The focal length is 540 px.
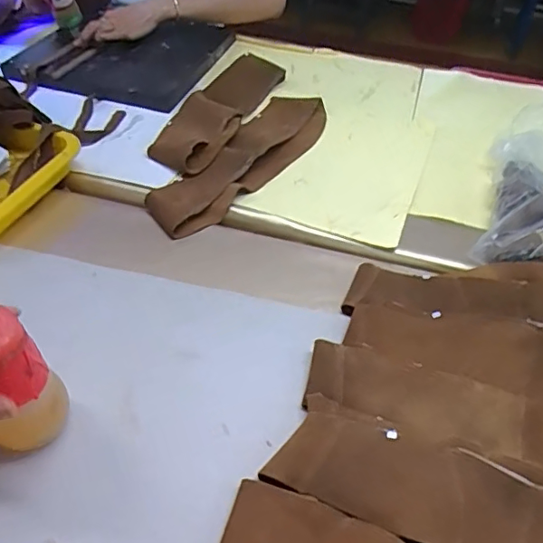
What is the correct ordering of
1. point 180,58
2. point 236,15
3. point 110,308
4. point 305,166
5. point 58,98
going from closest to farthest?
point 110,308
point 305,166
point 58,98
point 180,58
point 236,15

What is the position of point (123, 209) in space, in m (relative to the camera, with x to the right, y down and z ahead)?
(-0.186, -0.078, 0.671)

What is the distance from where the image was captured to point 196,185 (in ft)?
2.275

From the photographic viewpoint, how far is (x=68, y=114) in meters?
0.850

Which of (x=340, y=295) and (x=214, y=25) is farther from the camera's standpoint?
(x=214, y=25)

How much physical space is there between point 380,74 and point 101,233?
584 millimetres

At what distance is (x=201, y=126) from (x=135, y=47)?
0.266 m

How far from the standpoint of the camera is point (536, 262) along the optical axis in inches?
22.70

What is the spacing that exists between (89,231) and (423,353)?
0.408 metres

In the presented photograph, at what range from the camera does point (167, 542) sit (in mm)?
402

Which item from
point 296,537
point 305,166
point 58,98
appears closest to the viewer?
point 296,537

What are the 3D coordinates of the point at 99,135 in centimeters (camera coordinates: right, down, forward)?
(-24.4, -19.3, 75.8)

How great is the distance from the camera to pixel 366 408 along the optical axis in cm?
46.2

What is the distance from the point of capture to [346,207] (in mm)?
680

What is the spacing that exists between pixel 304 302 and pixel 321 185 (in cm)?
20.7

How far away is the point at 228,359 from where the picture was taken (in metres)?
0.509

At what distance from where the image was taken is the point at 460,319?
53.3 centimetres

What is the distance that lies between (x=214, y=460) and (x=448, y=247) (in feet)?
1.249

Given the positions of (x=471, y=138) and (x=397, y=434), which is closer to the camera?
(x=397, y=434)

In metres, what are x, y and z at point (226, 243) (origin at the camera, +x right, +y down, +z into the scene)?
(-0.053, -0.033, 0.638)

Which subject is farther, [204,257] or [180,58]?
[180,58]

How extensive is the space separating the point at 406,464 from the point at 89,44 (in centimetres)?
83.2

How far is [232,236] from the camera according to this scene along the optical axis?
25.48 inches
